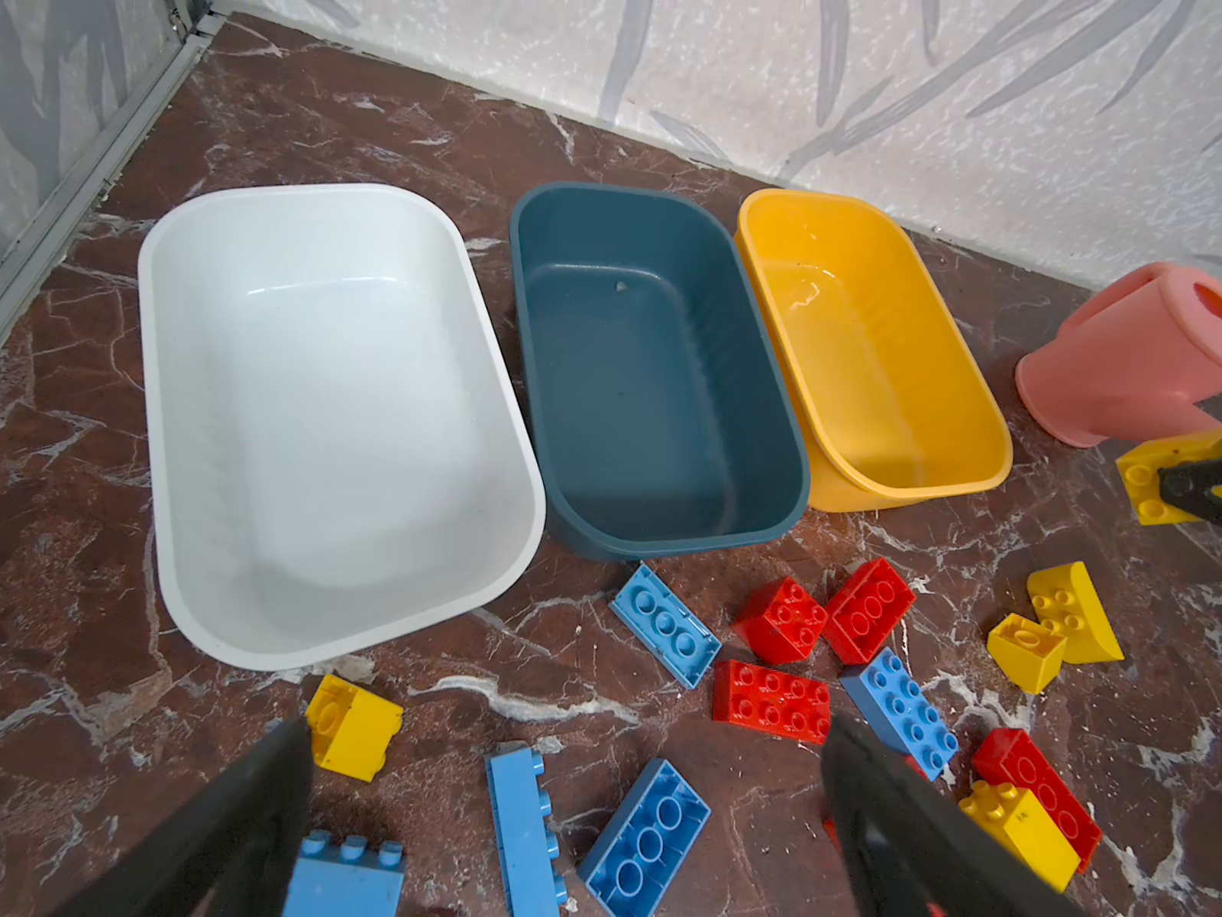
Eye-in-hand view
Which way, left or right, should the white tub at (x=347, y=488) be pushed, as seen from the camera, to bring it to the middle of the picture? Return JSON. Answer: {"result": "right"}
Which word wrongly describes where the blue lego at (x=638, y=854) is relative to the yellow lego at (x=352, y=720), left or right? Return JSON. Answer: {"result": "left"}
Suppose the yellow lego at (x=352, y=720) slid a tiny bit right within the picture. Would its on-screen distance from the blue lego at (x=638, y=854) grow? Return JSON. Answer: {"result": "no"}
Swinging the camera right or left would put the yellow tub at (x=902, y=422) closer to the centre of view. Which is it? Return JSON. Answer: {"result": "right"}
